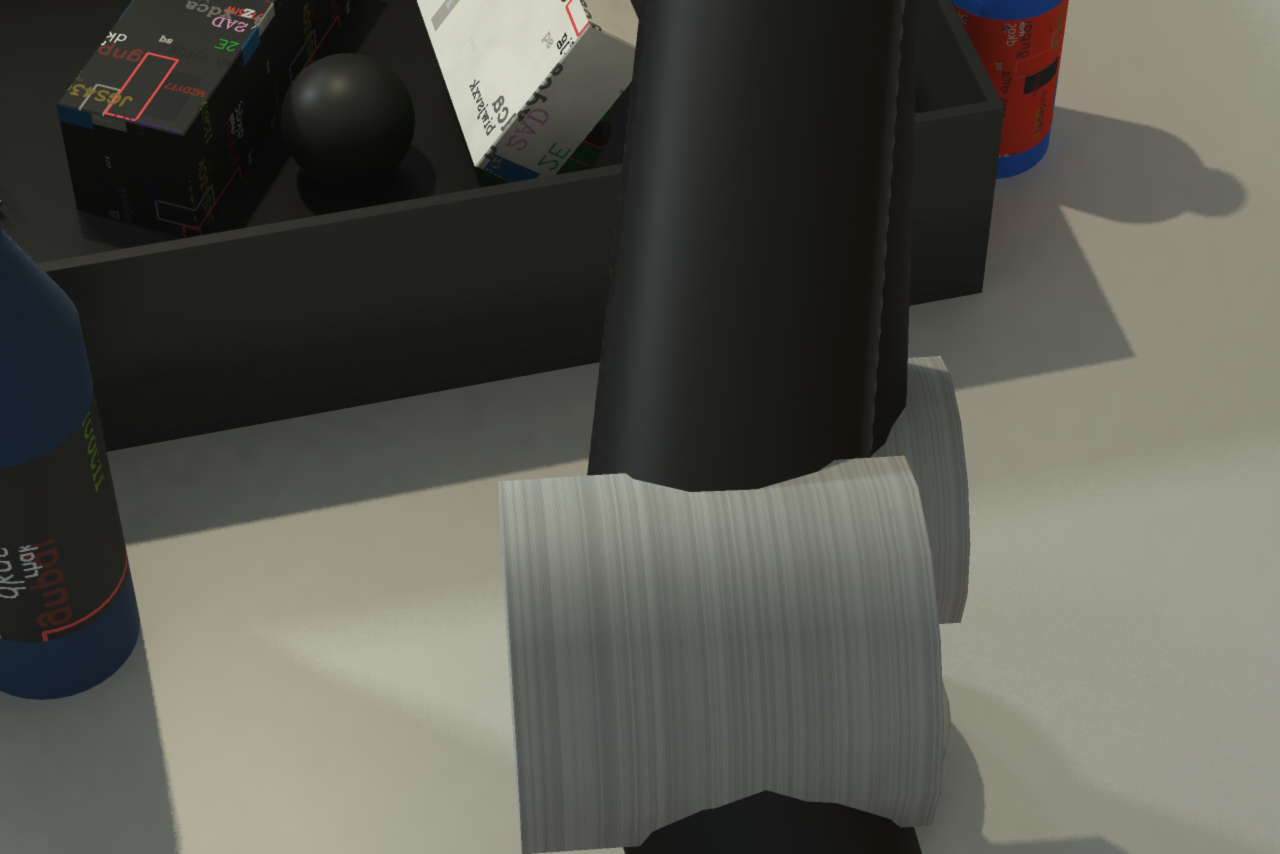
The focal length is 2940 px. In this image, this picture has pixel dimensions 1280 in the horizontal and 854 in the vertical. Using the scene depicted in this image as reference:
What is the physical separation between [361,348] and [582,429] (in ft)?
0.36

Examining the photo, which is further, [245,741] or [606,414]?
[245,741]

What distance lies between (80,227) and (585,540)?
0.74m

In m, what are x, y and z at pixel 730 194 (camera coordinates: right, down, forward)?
(0.025, -0.065, 0.826)

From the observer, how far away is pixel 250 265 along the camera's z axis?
4.267 feet

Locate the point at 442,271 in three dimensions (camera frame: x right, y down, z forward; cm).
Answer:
(-9.0, -7.1, 133.2)

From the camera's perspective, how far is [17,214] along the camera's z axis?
1467 millimetres

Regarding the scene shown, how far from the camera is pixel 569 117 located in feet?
4.42

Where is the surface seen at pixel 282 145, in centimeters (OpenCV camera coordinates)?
(-18.3, -14.4, 150.1)

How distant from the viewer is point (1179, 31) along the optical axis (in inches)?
61.66

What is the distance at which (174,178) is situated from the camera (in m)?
1.43

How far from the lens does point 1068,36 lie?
1.56 m

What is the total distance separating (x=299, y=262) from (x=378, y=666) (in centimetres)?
18.4

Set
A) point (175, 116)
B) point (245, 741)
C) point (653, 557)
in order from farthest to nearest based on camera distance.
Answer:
1. point (175, 116)
2. point (245, 741)
3. point (653, 557)

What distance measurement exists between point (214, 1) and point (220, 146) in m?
0.08

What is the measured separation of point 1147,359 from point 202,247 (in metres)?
0.45

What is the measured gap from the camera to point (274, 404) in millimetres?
1368

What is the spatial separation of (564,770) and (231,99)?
74.6cm

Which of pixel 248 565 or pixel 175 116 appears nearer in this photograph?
pixel 248 565

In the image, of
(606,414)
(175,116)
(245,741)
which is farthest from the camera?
(175,116)

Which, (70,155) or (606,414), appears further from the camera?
(70,155)

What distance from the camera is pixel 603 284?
4.476 ft

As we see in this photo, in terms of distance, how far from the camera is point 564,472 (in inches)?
53.35
